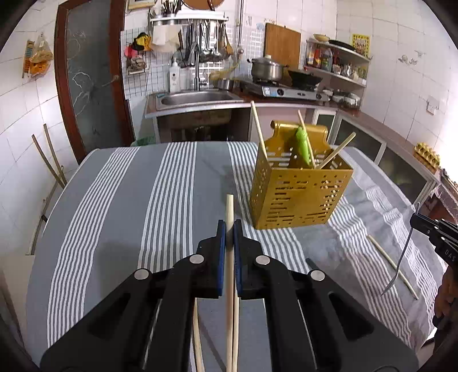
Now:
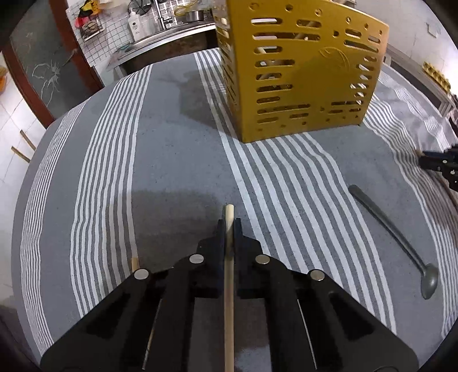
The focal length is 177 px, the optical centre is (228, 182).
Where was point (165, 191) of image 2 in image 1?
hidden
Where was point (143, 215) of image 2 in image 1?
hidden
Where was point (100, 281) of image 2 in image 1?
hidden
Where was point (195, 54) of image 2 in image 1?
[228, 145]
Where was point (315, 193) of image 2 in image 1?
[287, 259]
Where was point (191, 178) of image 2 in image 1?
hidden
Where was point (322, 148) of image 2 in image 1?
[295, 238]
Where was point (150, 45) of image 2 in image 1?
[185, 107]
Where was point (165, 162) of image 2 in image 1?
[213, 231]
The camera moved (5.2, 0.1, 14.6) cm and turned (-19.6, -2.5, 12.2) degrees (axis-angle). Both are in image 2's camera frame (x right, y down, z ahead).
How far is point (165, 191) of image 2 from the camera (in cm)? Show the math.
In image 1: hidden, so can't triangulate
Estimated depth ≈ 13.9 cm
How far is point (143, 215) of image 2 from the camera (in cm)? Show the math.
In image 1: hidden, so can't triangulate
Estimated depth ≈ 13.0 cm
